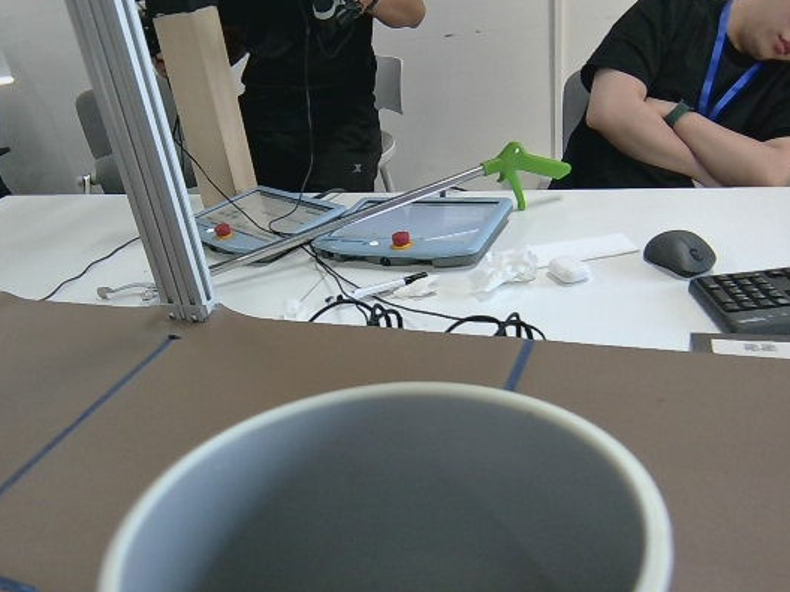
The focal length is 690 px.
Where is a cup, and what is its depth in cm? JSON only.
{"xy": [401, 540], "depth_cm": 15.5}
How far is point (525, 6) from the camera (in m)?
2.26
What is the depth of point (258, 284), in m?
1.14
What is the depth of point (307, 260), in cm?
119.1
